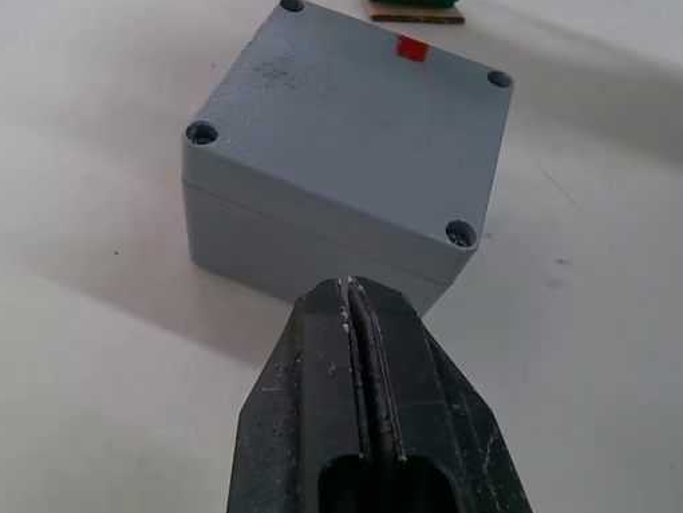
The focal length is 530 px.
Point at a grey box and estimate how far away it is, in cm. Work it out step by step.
Pixel: (340, 157)
Edges: (197, 114), (484, 218)
Size in the image = sqrt((484 - 197)**2 + (218 - 114)**2) = 305 px
Physical size ~ 7.7 cm
Depth = focal length * physical size / size in the image = 530 * 7.7 / 305 = 13.4 cm
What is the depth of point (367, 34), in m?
0.164
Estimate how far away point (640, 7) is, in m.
0.313
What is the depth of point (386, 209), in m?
0.127
